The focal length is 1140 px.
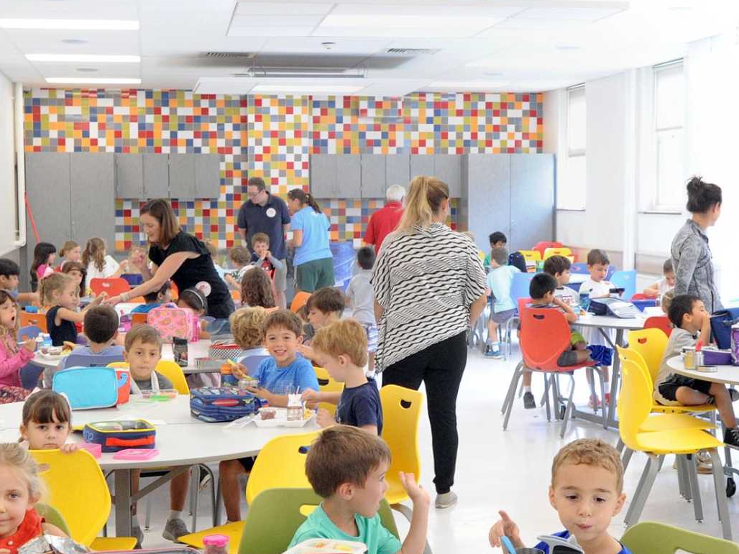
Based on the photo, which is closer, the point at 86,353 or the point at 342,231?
the point at 86,353

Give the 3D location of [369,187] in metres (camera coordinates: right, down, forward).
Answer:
(-0.01, -1.10, 14.01)

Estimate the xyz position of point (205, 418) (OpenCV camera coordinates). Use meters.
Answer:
(-0.57, 0.49, 3.93)

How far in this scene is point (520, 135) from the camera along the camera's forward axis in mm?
14830

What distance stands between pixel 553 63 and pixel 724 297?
293 centimetres

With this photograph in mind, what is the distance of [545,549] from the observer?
2.23m

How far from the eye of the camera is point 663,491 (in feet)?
18.8

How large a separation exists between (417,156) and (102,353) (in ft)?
31.3

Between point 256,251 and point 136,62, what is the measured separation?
2326 millimetres

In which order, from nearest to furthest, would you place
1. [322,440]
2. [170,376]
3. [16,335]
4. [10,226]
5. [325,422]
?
[322,440] → [325,422] → [170,376] → [16,335] → [10,226]

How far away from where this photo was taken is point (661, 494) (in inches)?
223

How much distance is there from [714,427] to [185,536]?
262 centimetres

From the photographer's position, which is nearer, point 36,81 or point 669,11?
point 669,11

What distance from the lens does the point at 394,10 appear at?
23.6 feet

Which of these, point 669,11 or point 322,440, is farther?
point 669,11

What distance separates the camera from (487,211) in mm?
14046

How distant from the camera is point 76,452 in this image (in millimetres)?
3151

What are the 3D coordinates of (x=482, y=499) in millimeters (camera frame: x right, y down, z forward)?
(537, 1068, 5483)

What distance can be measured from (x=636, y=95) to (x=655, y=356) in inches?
265

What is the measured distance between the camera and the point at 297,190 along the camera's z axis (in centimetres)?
1069

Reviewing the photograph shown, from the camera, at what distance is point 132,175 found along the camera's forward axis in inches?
536

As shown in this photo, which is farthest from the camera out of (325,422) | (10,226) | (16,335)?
(10,226)

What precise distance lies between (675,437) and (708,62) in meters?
5.94
